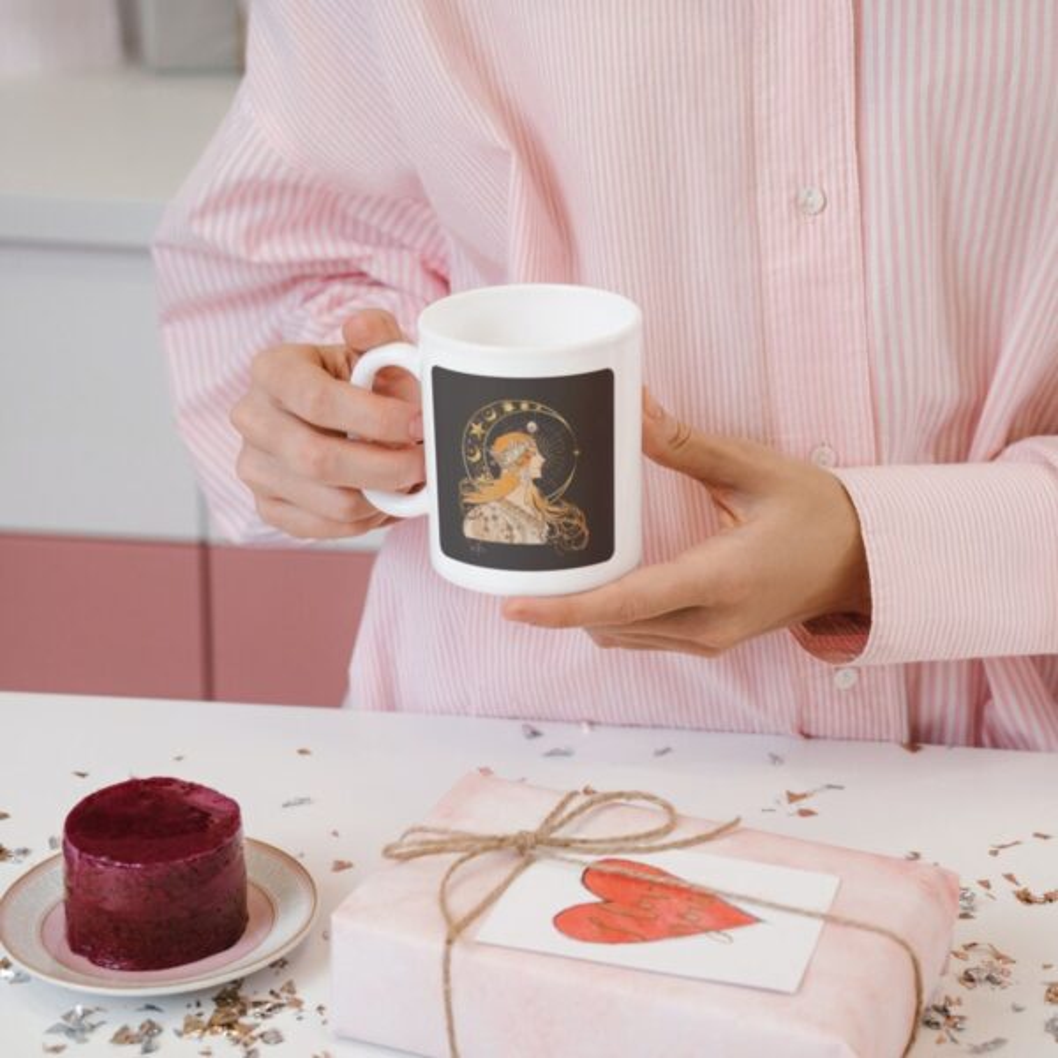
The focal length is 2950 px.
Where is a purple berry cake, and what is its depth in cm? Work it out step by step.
Position in the image: (154, 875)
Edges: (108, 967), (198, 785)
Apparent span = √((198 − 108)² + (967 − 785)²) = 203 px
True span ≈ 6.9 cm
Depth = focal length × true span / apparent span = 2950 × 6.9 / 203 = 100.3 cm
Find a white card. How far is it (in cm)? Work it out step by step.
Position in the image: (667, 910)
Edges: (494, 910), (822, 924)
Apparent span = √((822 − 494)² + (924 − 910)²) = 328 px
True span ≈ 10.7 cm
Depth = focal length × true span / apparent span = 2950 × 10.7 / 328 = 96.2 cm
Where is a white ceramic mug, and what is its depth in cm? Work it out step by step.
Position in the image: (528, 436)
Edges: (517, 284), (538, 595)
Apparent span = √((538 − 517)² + (595 − 284)²) = 312 px
True span ≈ 10.7 cm
Depth = focal length × true span / apparent span = 2950 × 10.7 / 312 = 101.2 cm
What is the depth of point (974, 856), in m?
1.101
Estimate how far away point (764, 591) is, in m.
1.108
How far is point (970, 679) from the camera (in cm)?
123.0
